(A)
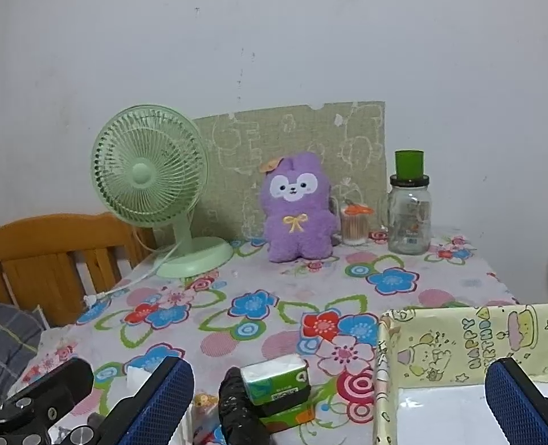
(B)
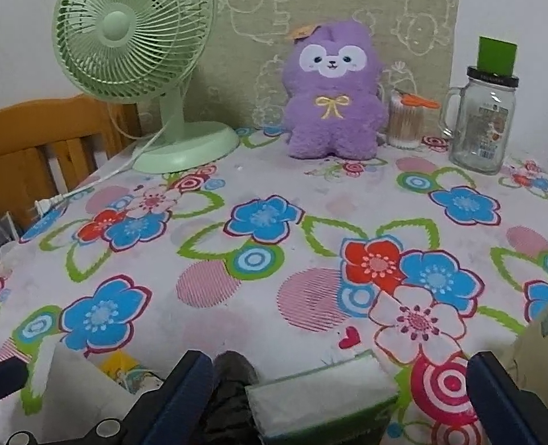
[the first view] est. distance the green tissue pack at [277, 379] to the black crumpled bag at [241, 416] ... 0.04 metres
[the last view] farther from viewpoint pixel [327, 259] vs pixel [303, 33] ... Pixel [303, 33]
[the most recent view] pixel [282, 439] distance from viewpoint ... 0.10 metres
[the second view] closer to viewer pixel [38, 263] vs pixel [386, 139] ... Pixel [38, 263]
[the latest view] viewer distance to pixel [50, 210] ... 0.43 metres
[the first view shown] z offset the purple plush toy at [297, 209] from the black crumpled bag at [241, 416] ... 0.39 metres
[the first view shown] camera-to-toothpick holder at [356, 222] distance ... 0.67 metres
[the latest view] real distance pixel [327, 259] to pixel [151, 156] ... 0.32 metres
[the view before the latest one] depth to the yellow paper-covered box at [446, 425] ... 0.24 metres
